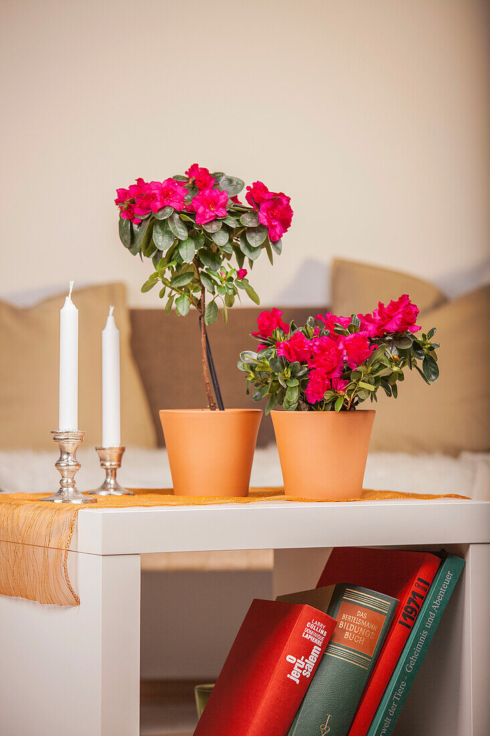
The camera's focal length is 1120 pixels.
**Please tell me the depth of the white taper candle at pixel (68, 365) as seen from the camera.**
Around 1.35 m

**Give me the depth of the potted azalea plant at pixel (203, 284).**
Around 1.48 m

**what is distance of the silver candlestick holder at pixel (68, 468) to the camera**
Around 1.34 m

**Depth estimate for the terracotta pot at pixel (210, 449), please.**
Around 1.42 m

**Distance of the azalea stem at pixel (204, 351) from the lens?**
Around 1.50 m

**the depth at point (411, 104)?**
Around 1.84 m

